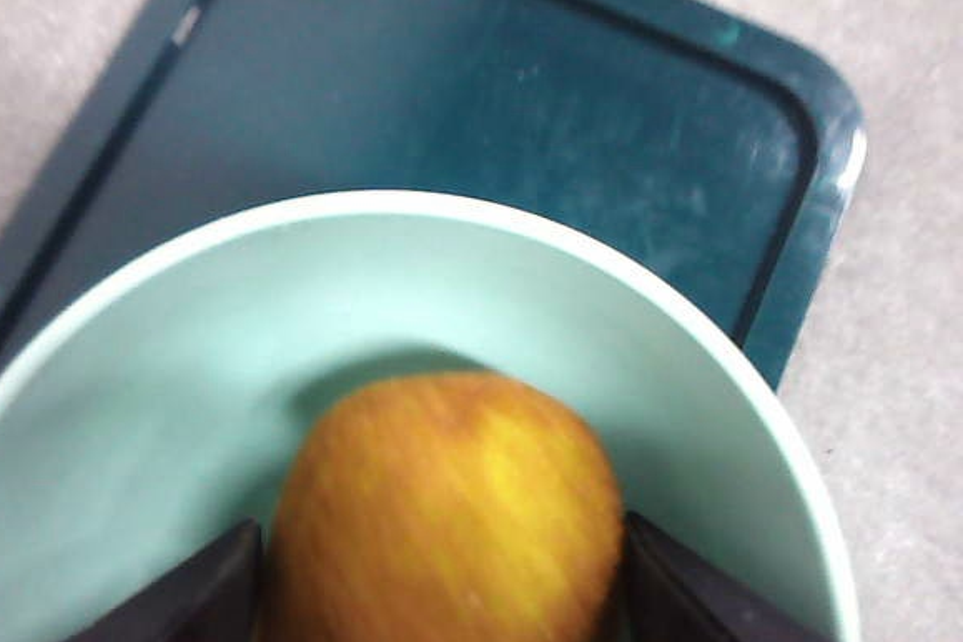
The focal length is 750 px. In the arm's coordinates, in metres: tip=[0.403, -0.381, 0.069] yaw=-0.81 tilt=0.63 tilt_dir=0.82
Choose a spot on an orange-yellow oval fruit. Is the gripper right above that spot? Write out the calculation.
Orange-yellow oval fruit: pixel (439, 564)
Where the gripper would land: (449, 538)
Error right in the image ≈ -0.001 m
Error up in the image ≈ -0.004 m
Image right, in the arm's axes = (cos(yaw), sin(yaw)) = (cos(-0.81), sin(-0.81)) = (0.689, -0.724)
Image up, in the arm's axes = (-sin(yaw), cos(yaw)) = (0.724, 0.689)
Move = error right * image right + error up * image up = -0.001 * (0.689, -0.724) + (-0.004) * (0.724, 0.689) = (-0.004, -0.002) m
Target = tip + move = (0.403, -0.381) + (-0.004, -0.002) = (0.399, -0.383) m
Distance to move = sqrt((-0.004)^2 + (-0.002)^2) = 0.004 m
Lined up (within 0.02 m)? 0.004 < 0.02, so yes
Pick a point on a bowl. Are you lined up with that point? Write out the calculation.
Bowl: pixel (100, 439)
Where the gripper would land: (449, 538)
Error right in the image ≈ -0.056 m
Error up in the image ≈ 0.016 m
Image right, in the arm's axes = (cos(yaw), sin(yaw)) = (cos(-0.81), sin(-0.81)) = (0.689, -0.724)
Image up, in the arm's axes = (-sin(yaw), cos(yaw)) = (0.724, 0.689)
Move = error right * image right + error up * image up = -0.056 * (0.689, -0.724) + 0.016 * (0.724, 0.689) = (-0.027, 0.052) m
Target = tip + move = (0.403, -0.381) + (-0.027, 0.052) = (0.376, -0.329) m
Distance to move = sqrt((-0.027)^2 + 0.052^2) = 0.059 m
Lined up (within 0.02 m)? 0.059 >= 0.02, so no
